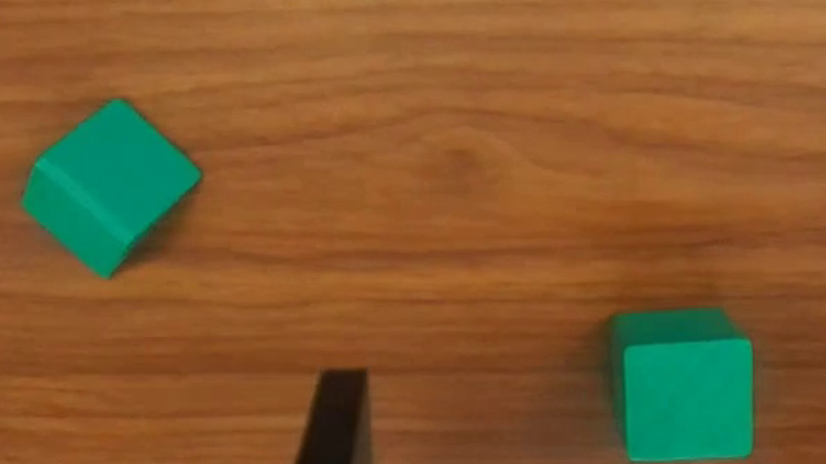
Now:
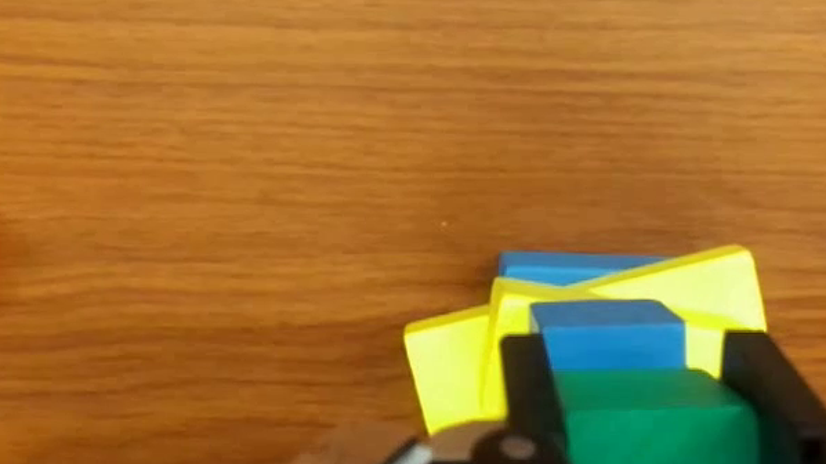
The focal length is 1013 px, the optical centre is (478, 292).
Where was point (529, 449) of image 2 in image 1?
on the gripper
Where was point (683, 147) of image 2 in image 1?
out of view
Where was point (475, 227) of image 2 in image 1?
out of view
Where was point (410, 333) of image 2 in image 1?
out of view
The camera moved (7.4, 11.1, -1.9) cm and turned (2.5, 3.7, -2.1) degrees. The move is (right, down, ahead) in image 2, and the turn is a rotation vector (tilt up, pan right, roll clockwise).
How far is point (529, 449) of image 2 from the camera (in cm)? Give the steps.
In image 1: it moves with the camera, so can't triangulate
Depth by eye ≈ 12.7 cm
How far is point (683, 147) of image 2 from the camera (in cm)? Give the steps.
In image 1: out of view, so can't triangulate
Depth by eye ≈ 30.0 cm
